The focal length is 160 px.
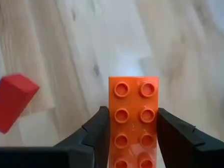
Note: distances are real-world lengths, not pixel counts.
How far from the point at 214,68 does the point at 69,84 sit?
181 millimetres

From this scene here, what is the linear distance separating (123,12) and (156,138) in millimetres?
168

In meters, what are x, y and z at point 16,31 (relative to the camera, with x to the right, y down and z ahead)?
(-0.115, -0.063, 0.203)

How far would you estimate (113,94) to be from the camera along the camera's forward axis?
0.331 feet

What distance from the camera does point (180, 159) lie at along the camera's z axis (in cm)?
6.8

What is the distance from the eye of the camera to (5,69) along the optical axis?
7.68 inches

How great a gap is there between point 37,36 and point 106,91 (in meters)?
0.106

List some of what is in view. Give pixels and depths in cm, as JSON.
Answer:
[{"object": "orange brick", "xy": [133, 123], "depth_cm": 10.0}]

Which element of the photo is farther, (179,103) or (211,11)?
(211,11)

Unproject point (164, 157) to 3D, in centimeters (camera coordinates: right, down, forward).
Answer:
(2.9, 4.0, 8.7)

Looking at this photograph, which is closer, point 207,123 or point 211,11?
point 207,123

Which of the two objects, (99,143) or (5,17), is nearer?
(99,143)

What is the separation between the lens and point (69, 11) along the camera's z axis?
0.209 metres

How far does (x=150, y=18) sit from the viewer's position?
21.0 cm

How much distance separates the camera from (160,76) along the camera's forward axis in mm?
198

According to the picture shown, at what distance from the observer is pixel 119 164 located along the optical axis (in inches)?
3.94

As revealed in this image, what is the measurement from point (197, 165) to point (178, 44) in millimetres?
178

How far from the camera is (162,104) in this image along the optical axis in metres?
0.193
